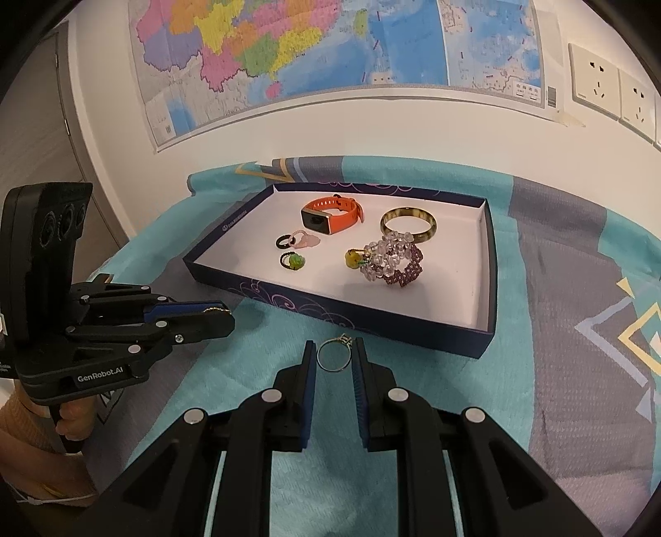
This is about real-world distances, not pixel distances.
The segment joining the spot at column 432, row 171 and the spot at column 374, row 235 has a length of 14.4 cm.
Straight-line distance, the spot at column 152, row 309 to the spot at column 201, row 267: 10.3 cm.
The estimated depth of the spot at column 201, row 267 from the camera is 23.2 cm.
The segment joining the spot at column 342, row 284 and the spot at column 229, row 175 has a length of 41.0 cm.
